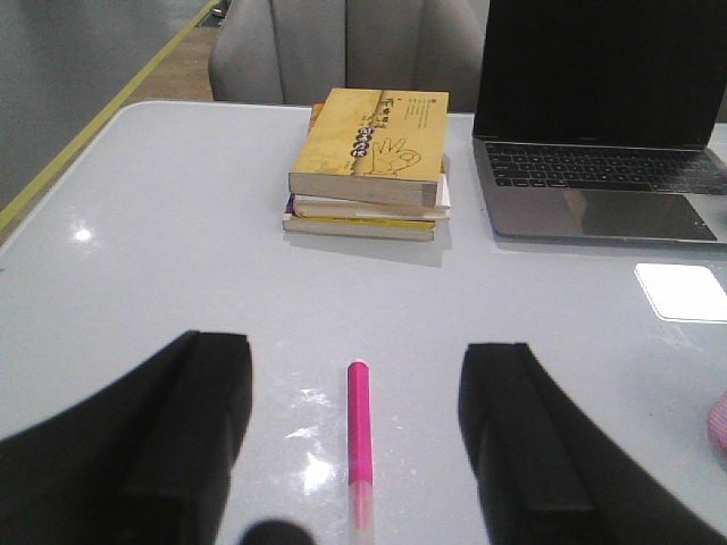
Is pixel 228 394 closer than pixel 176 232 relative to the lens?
Yes

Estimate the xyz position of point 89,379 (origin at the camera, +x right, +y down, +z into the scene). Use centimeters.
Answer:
(-20.3, 9.8, 41.4)

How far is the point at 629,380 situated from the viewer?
0.43 meters

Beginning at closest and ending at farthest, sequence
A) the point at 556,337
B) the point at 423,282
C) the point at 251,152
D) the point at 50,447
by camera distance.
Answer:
the point at 50,447 → the point at 556,337 → the point at 423,282 → the point at 251,152

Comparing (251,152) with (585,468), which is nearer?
(585,468)

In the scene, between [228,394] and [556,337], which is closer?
[228,394]

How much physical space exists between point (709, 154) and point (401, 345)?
510 mm

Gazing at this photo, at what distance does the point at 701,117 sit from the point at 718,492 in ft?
1.66

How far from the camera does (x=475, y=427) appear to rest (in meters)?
0.10

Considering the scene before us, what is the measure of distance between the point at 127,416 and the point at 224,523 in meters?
0.30

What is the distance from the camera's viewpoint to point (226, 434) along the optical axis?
0.09m

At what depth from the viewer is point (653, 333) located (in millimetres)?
468

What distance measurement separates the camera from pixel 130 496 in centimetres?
7.1

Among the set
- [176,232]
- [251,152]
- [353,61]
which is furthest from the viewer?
[353,61]

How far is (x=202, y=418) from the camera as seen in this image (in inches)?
3.32

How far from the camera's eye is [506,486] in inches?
3.08

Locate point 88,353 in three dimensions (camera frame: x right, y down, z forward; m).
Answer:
(-0.214, 0.082, 0.434)

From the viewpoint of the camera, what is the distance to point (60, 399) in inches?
15.80

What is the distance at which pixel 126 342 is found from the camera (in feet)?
1.46

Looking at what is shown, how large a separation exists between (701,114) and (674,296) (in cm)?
32.0

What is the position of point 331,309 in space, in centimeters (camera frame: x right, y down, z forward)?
(-2.9, 5.4, 48.0)

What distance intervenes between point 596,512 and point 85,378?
0.42m

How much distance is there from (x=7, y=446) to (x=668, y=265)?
0.58 meters
